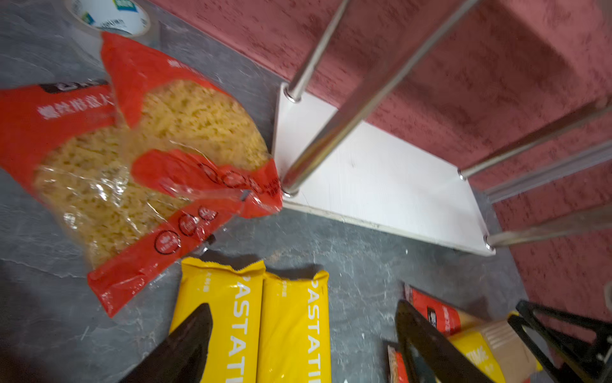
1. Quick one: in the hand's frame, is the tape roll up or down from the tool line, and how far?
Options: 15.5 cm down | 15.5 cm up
15.5 cm up
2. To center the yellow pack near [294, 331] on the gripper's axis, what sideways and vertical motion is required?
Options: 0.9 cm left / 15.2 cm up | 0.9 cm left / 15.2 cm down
0.9 cm left / 15.2 cm down
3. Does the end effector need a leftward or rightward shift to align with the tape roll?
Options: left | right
left
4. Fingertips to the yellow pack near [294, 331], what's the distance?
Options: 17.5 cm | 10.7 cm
17.5 cm
